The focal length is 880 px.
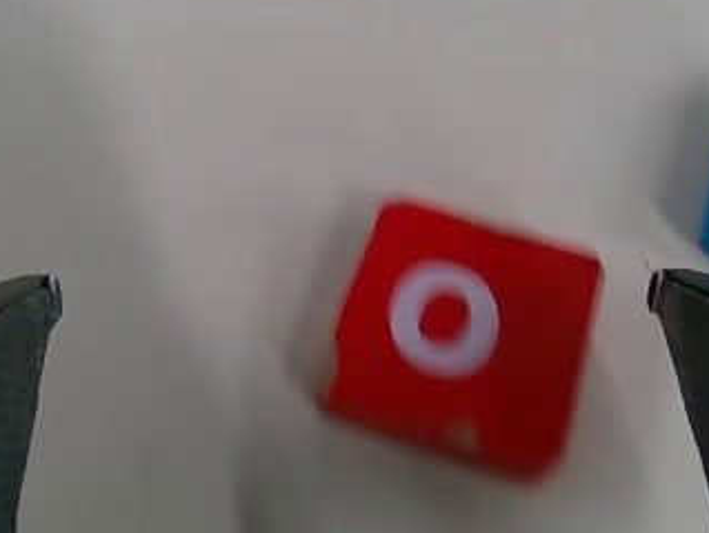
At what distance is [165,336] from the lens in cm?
12.3

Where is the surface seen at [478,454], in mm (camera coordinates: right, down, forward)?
(14, 22, 103)

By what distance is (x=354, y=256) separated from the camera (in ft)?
0.42

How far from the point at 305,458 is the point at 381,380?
0.057 feet

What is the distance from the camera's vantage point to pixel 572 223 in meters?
0.13

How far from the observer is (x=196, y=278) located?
12.7 centimetres

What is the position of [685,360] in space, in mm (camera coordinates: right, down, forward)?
(37, 11, 102)

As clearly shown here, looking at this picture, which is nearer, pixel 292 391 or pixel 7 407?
pixel 7 407

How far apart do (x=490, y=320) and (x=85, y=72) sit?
0.08m

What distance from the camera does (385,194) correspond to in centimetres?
13.2

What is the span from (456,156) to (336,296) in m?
0.03

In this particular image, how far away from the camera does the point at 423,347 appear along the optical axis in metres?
0.11

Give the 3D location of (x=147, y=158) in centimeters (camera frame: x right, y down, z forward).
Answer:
(-3.3, -1.7, 13.7)

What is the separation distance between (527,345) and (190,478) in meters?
0.05

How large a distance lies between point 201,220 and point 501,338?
0.05 m

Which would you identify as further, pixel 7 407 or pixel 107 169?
pixel 107 169

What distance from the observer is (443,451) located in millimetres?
105

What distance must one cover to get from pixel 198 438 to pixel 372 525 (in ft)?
0.08

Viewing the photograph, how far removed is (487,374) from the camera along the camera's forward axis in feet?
0.35

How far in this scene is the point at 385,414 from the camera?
105 mm
